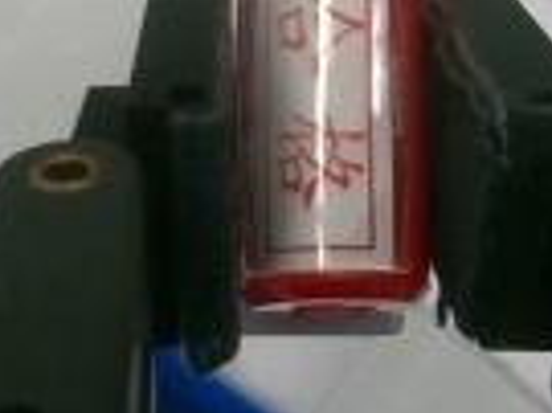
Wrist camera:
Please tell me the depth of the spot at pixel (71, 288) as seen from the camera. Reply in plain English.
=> Roughly 6.6 centimetres.
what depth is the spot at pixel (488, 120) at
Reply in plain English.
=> The camera is 8.6 centimetres from the spot at pixel (488, 120).
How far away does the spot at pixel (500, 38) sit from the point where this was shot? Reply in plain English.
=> Estimated at 9.5 centimetres.
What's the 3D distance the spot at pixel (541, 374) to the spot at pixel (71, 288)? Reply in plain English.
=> 18.2 centimetres
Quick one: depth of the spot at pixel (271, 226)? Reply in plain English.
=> About 10.2 centimetres.
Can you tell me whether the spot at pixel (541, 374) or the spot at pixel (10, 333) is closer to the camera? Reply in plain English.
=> The spot at pixel (10, 333) is the nearer one.
